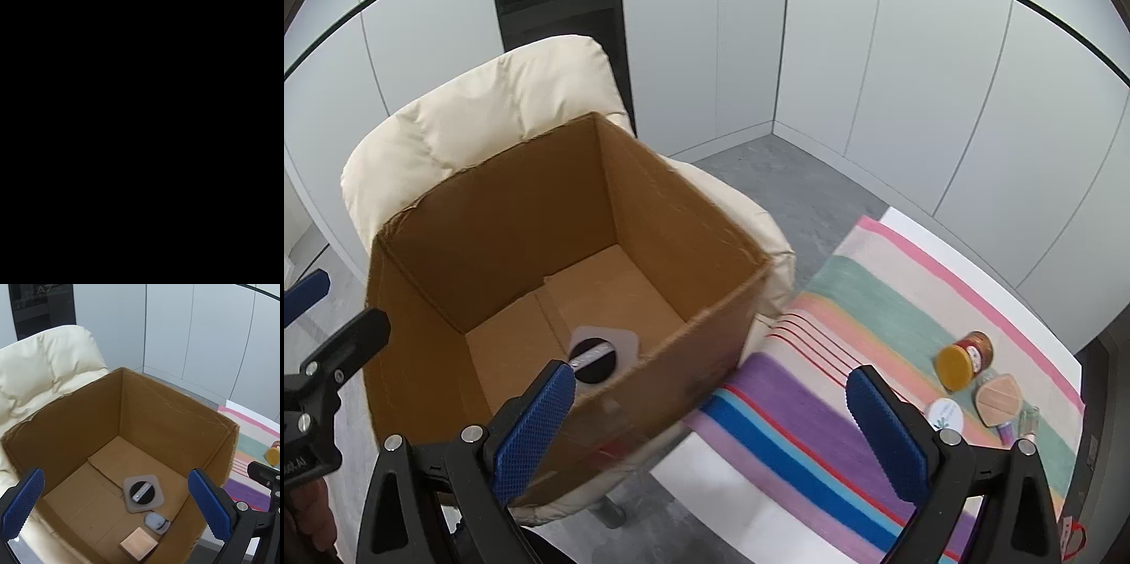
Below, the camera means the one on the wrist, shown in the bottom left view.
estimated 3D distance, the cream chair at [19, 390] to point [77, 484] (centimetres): 28.5
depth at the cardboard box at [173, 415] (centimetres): 35.8
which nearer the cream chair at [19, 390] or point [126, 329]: cream chair at [19, 390]
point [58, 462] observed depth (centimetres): 32.6
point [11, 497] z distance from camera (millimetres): 62
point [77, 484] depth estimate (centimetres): 37.3
